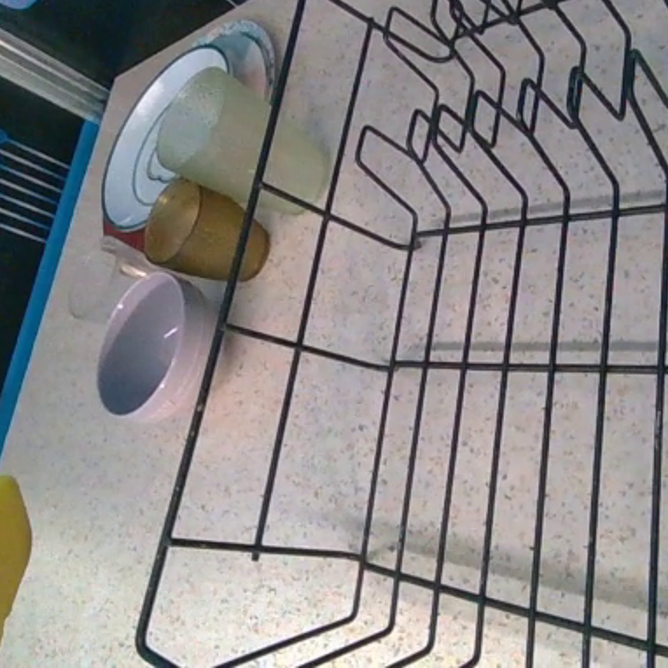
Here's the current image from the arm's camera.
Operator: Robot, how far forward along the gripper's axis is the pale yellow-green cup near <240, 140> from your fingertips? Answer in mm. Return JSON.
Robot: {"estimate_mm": 388}
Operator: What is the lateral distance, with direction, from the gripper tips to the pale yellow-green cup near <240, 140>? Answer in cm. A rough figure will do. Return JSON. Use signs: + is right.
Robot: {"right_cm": -8}
